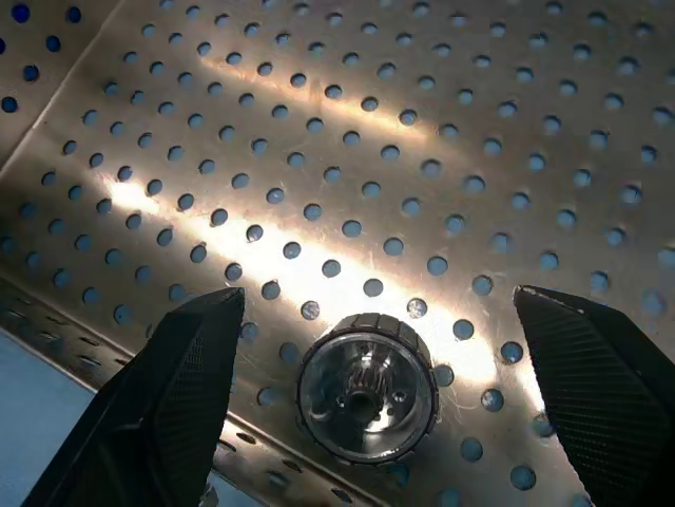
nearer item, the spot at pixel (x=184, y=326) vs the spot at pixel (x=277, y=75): The spot at pixel (x=184, y=326).
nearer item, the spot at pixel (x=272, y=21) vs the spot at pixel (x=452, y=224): The spot at pixel (x=452, y=224).
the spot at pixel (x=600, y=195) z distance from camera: 159 mm.
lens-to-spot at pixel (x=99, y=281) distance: 174 mm.
